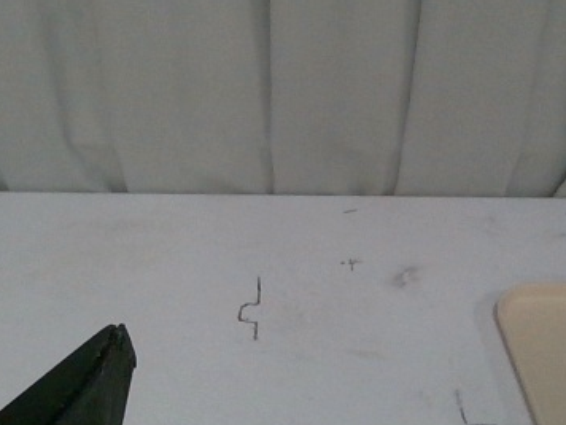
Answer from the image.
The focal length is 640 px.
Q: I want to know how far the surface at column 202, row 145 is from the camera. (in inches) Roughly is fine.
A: 23 inches
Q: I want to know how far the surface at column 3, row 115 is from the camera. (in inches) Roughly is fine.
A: 22 inches
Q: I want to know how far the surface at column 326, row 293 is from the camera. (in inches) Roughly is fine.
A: 20 inches
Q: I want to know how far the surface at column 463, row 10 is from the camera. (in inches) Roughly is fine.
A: 19 inches
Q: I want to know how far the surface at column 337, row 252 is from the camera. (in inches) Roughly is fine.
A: 22 inches
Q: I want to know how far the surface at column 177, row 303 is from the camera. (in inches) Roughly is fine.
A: 20 inches
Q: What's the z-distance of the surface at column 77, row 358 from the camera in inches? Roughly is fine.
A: 4 inches
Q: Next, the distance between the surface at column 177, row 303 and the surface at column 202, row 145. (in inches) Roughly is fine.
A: 6 inches
